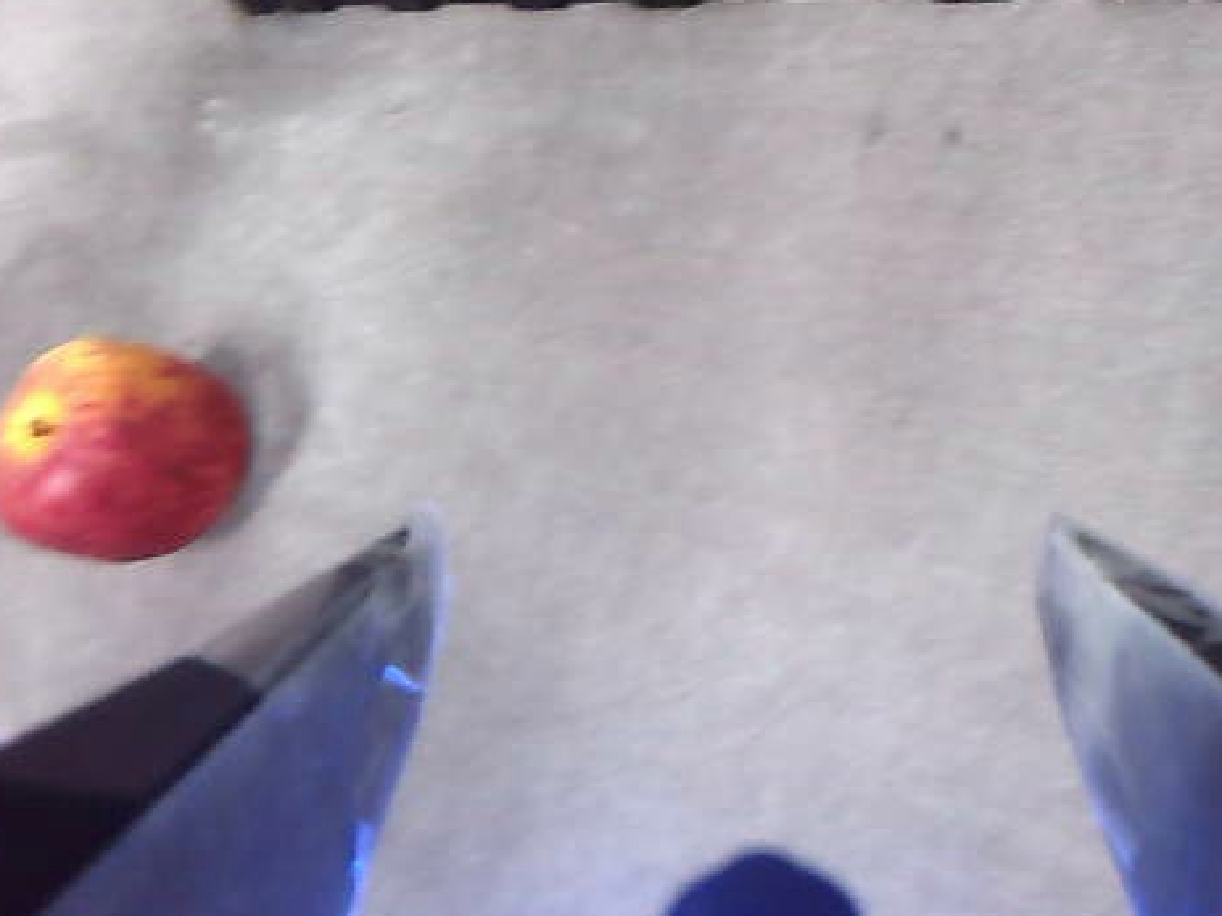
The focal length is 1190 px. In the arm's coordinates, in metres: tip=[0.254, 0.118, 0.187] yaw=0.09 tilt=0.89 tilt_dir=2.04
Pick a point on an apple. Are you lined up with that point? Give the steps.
Apple: pixel (117, 452)
Going straight down, the gripper lands at: (1044, 724)
Gap right in the picture ≈ -0.269 m
Gap up in the picture ≈ 0.085 m
Picture right, in the arm's axes = (cos(yaw), sin(yaw)) = (cos(0.09), sin(0.09)) = (0.996, 0.090)
Picture up, in the arm's axes = (-sin(yaw), cos(yaw)) = (-0.090, 0.996)
Move = gap right × picture right + gap up × picture up = -0.269 × (0.996, 0.090) + 0.085 × (-0.090, 0.996) = (-0.276, 0.060) m
Goal = tip + move = (0.254, 0.118) + (-0.276, 0.060) = (-0.022, 0.178) m
Length of the move = √((-0.276)² + 0.060²) = 0.282 m
Lined up (within 0.02 m)? 0.282 ≥ 0.02, so no
